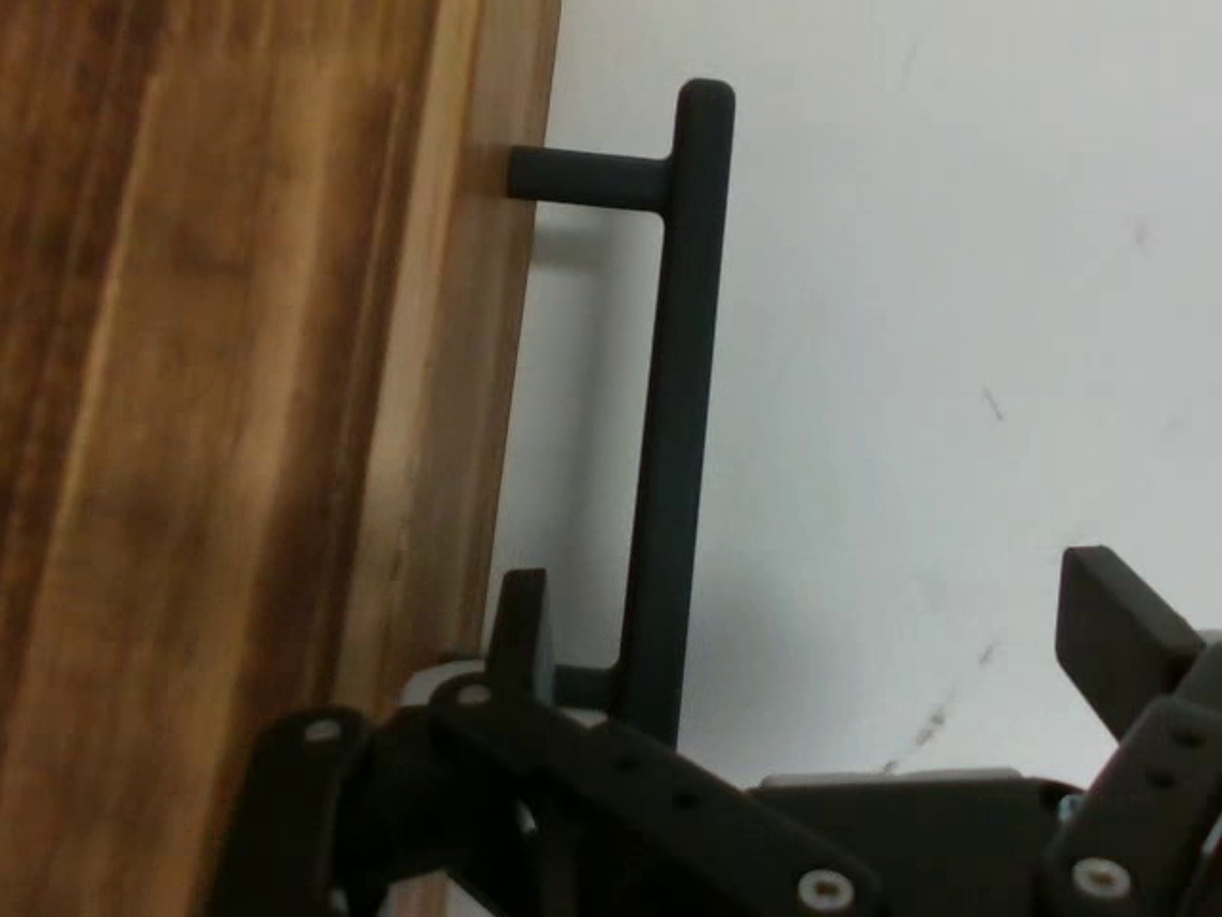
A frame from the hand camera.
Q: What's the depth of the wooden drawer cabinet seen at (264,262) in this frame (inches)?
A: The depth is 8.3 inches.
